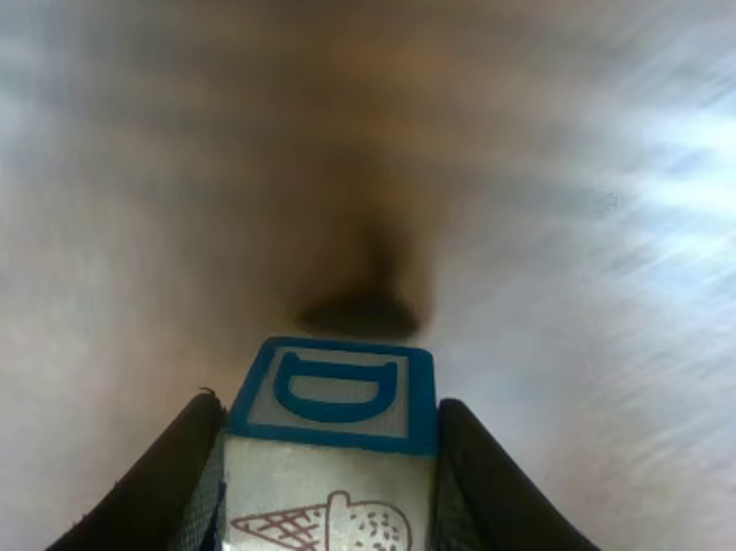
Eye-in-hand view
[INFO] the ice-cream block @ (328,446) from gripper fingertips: 1.9 cm
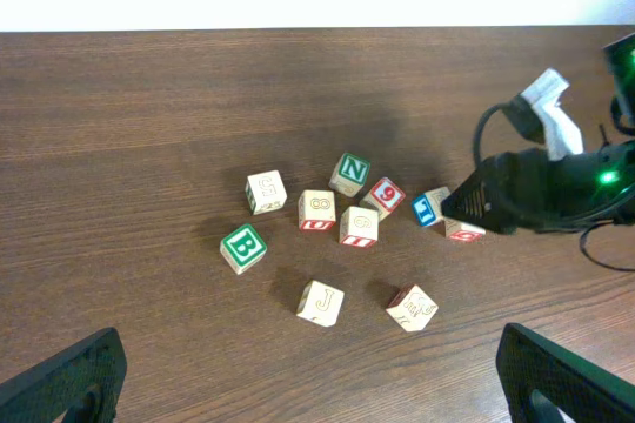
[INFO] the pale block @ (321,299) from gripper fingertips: 24.2 cm
